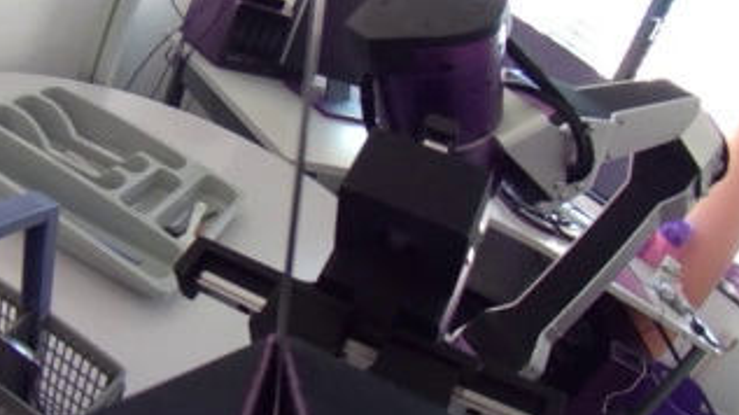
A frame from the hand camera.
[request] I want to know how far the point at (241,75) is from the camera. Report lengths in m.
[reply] 1.41 m.
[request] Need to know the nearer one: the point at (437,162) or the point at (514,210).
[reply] The point at (437,162) is nearer.
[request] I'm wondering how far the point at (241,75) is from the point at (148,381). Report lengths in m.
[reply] Around 1.13 m, point to point.
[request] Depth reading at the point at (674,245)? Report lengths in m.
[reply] Roughly 2.02 m from the viewpoint.
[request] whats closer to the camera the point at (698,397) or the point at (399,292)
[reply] The point at (399,292) sits closer.
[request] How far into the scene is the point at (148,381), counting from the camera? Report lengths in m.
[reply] Its depth is about 0.42 m.
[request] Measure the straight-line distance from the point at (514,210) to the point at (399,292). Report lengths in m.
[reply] approx 1.42 m
